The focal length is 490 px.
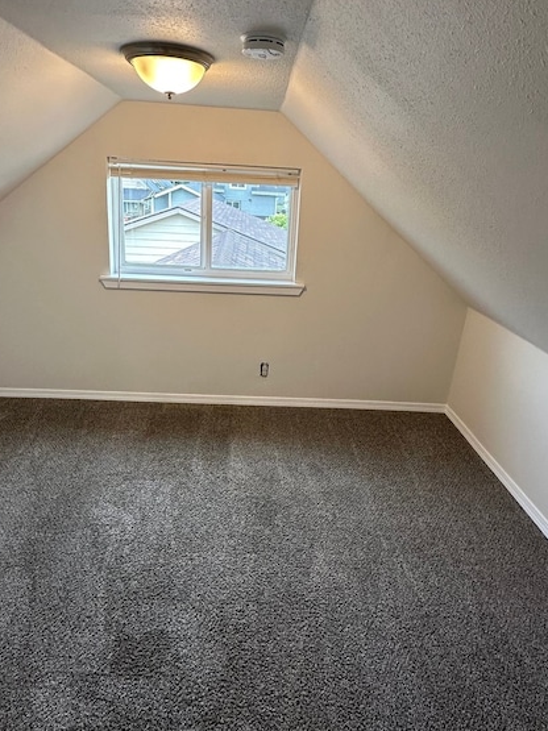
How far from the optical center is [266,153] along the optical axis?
2724mm

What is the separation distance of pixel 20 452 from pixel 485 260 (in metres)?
2.50

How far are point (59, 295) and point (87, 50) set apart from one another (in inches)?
71.6

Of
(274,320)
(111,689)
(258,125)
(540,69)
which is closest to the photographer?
(540,69)

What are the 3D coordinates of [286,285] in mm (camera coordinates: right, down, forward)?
(77, -517, 3031)

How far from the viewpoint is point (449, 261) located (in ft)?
7.45

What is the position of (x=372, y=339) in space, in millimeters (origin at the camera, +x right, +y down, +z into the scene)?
(640, -193, 3228)

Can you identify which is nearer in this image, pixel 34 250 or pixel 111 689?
pixel 111 689

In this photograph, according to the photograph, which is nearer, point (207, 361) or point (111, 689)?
point (111, 689)

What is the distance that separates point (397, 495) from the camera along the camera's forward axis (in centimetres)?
262

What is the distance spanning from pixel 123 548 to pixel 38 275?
1.71m

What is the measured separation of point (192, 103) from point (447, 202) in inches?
66.5

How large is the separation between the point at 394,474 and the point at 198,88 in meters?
2.19

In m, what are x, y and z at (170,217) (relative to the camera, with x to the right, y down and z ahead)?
(-0.64, -0.93, 2.98)

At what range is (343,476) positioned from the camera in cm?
274

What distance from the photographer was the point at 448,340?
3267 mm

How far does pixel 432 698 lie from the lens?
1682 millimetres

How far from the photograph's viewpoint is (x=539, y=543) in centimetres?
235

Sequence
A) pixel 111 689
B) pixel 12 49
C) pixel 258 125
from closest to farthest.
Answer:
pixel 12 49
pixel 111 689
pixel 258 125

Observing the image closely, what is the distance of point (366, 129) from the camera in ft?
5.05

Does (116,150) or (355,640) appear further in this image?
(116,150)

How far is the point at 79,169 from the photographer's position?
2.72m

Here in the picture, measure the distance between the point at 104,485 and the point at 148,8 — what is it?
2.12 meters
